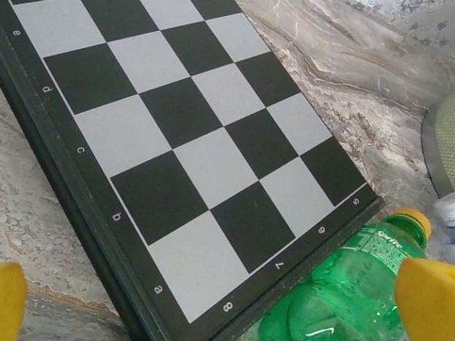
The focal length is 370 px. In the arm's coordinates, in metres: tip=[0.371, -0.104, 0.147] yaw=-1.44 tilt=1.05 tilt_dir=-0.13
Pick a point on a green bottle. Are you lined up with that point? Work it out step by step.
Green bottle: pixel (340, 302)
Spot straight below the gripper: (108, 325)
Error right in the picture ~ 0.104 m
Error up in the picture ~ 0.010 m
Picture right, in the arm's axes = (cos(yaw), sin(yaw)) = (cos(-1.44), sin(-1.44)) = (0.130, -0.991)
Picture up, in the arm's axes = (-sin(yaw), cos(yaw)) = (0.991, 0.130)
Move = error right * picture right + error up * picture up = 0.104 * (0.130, -0.991) + 0.010 * (0.991, 0.130) = (0.023, -0.102) m
Target = tip + move = (0.371, -0.104) + (0.023, -0.102) = (0.394, -0.206) m
Length of the move = sqrt(0.023**2 + (-0.102)**2) = 0.105 m
Lined up (within 0.02 m)? 0.105 >= 0.02, so no
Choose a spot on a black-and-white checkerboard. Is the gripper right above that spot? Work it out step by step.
Black-and-white checkerboard: pixel (153, 96)
Spot straight below the gripper: (108, 325)
Error right in the picture ~ 0.002 m
Error up in the picture ~ 0.120 m
Picture right, in the arm's axes = (cos(yaw), sin(yaw)) = (cos(-1.44), sin(-1.44)) = (0.130, -0.991)
Picture up, in the arm's axes = (-sin(yaw), cos(yaw)) = (0.991, 0.130)
Move = error right * picture right + error up * picture up = 0.002 * (0.130, -0.991) + 0.120 * (0.991, 0.130) = (0.119, 0.014) m
Target = tip + move = (0.371, -0.104) + (0.119, 0.014) = (0.490, -0.090) m
Length of the move = sqrt(0.119**2 + 0.014**2) = 0.120 m
Lined up (within 0.02 m)? 0.120 >= 0.02, so no
